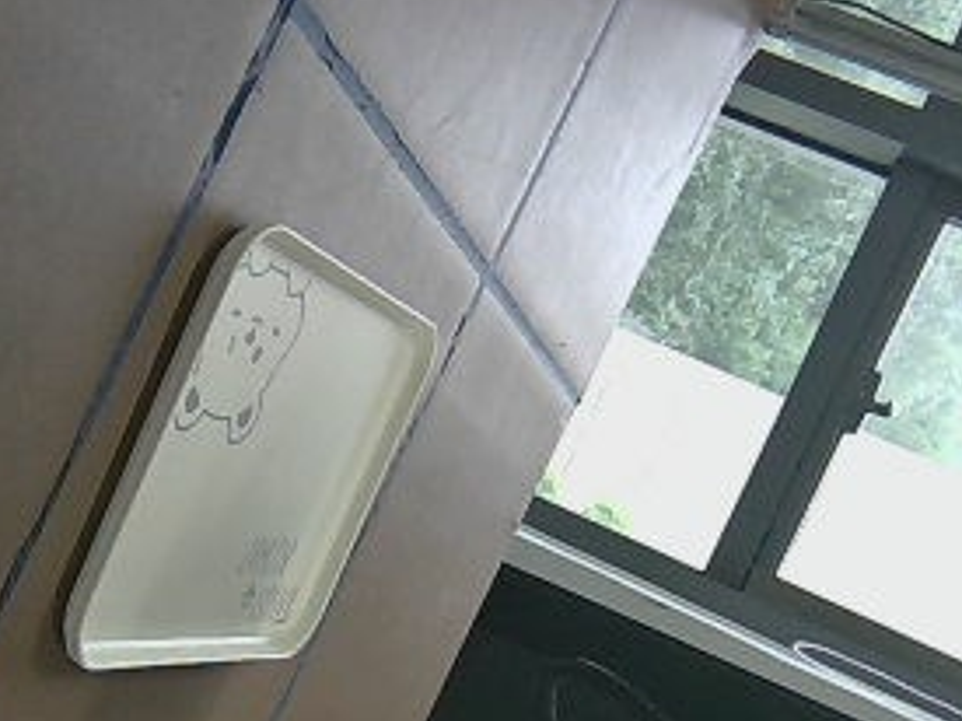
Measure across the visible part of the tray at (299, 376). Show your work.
Actual span: about 22.3 cm
Edge pixels: (171, 662), (344, 268)
Span in the image = sqrt((344 - 171)^2 + (662 - 268)^2) = 430 px
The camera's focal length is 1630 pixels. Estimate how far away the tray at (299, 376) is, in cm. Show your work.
Distance = focal length * actual span / span in the image = 1630 * 22.3 / 430 = 84.5 cm
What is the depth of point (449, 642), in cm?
139.1
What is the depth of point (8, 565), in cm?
66.1
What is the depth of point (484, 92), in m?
0.915
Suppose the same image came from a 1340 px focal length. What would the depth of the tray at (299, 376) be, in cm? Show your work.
Distance = focal length * actual span / span in the image = 1340 * 22.3 / 430 = 69.5 cm
